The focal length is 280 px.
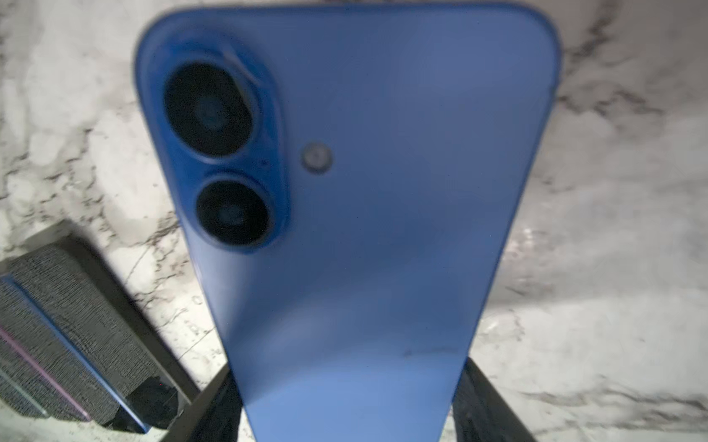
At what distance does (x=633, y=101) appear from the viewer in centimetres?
7.2

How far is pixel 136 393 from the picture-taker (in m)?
0.188

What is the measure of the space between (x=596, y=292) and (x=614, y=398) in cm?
4.8

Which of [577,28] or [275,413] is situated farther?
[275,413]

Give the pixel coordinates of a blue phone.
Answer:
(362, 216)

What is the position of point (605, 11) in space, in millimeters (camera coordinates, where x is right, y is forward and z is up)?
(57, 66, 44)

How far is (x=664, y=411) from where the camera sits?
10.9 cm

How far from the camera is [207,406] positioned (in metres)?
0.071

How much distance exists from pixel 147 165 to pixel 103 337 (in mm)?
123

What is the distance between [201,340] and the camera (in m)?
0.157

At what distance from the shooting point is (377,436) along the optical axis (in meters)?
0.104

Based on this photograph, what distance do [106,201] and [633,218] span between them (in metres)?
0.202

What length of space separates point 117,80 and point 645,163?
16.9 cm

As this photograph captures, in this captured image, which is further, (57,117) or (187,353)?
(187,353)

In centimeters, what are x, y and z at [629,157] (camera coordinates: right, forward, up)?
(7.2, 7.7, 1.6)

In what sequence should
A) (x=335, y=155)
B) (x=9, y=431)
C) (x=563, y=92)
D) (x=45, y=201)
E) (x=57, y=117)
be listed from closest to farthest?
(x=335, y=155) < (x=563, y=92) < (x=57, y=117) < (x=45, y=201) < (x=9, y=431)

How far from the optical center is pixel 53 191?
0.437 ft

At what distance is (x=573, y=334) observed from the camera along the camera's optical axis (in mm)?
103
